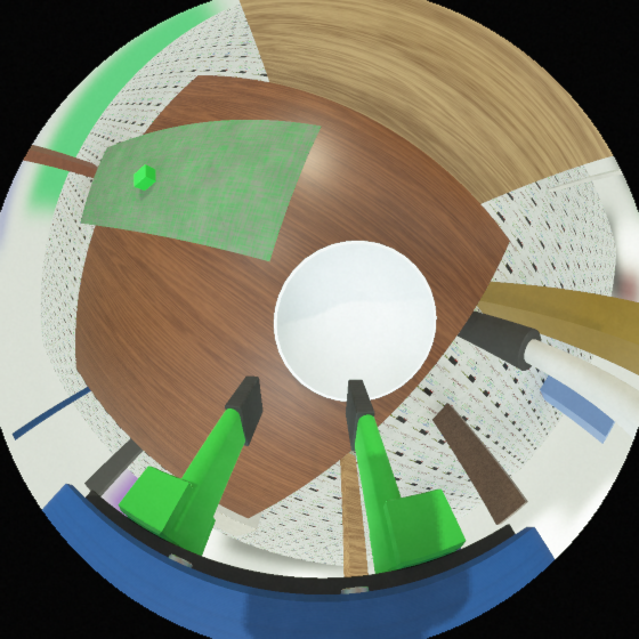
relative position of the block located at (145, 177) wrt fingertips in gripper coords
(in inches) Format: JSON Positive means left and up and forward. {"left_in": 12.2, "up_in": 11.0, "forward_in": 6.2}
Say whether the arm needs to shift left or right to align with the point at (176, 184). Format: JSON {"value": "left"}
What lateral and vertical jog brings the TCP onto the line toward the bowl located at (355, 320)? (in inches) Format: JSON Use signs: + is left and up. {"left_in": -2.3, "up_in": 0.5}
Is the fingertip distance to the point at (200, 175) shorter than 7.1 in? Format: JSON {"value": false}
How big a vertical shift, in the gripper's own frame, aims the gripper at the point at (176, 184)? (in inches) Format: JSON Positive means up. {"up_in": 10.1}
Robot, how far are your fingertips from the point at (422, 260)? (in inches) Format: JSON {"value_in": 10.0}
